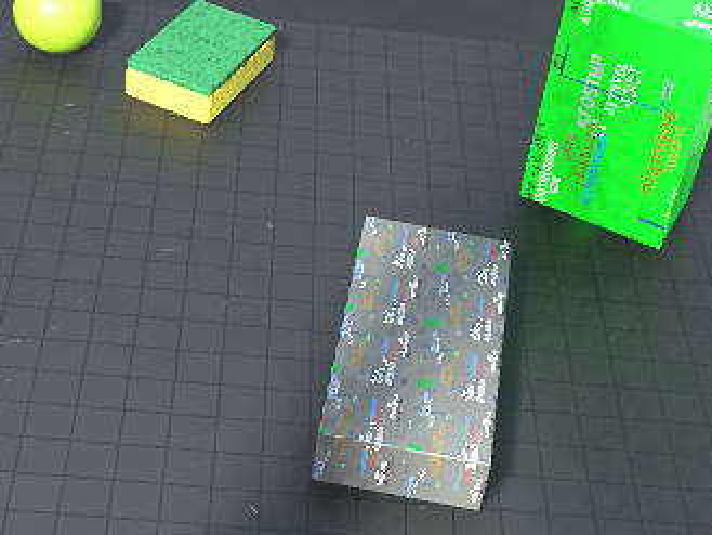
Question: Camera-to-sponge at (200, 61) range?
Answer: approx. 110.8 centimetres

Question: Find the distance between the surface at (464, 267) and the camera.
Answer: approx. 95.8 centimetres

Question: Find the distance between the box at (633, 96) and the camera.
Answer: approx. 100.1 centimetres

